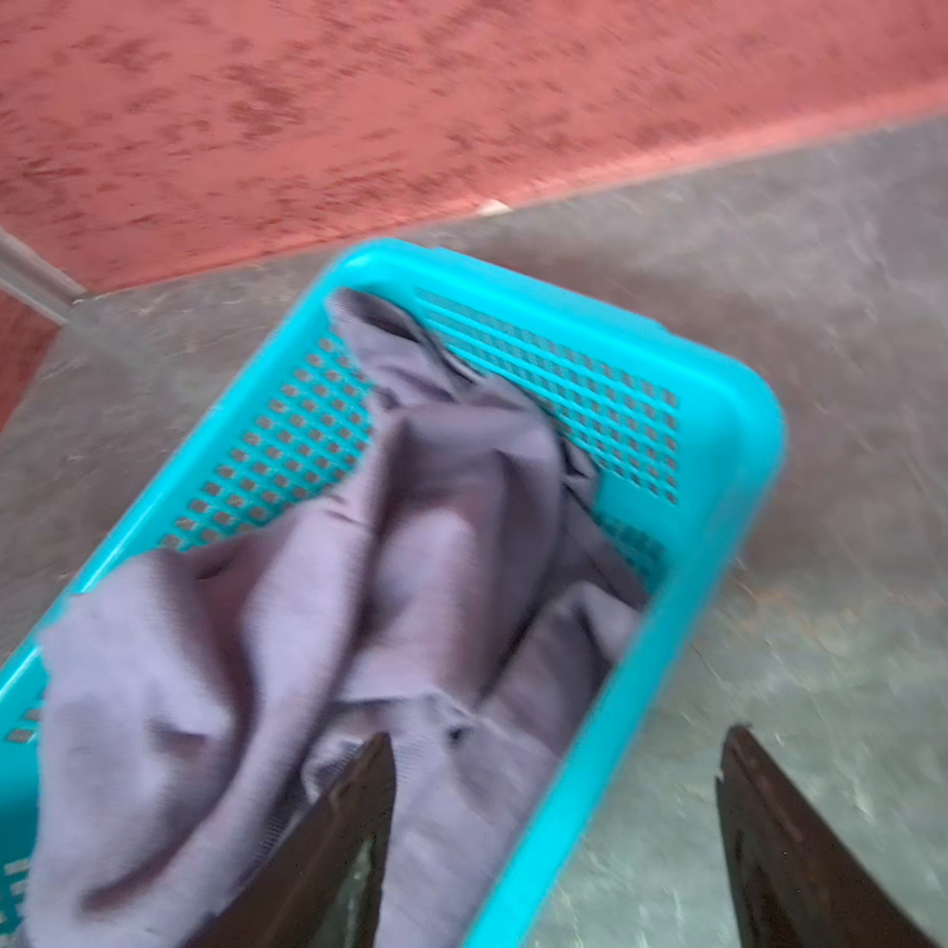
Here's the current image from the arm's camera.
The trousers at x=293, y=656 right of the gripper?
No.

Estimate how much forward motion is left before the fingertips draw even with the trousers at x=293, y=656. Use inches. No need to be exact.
3

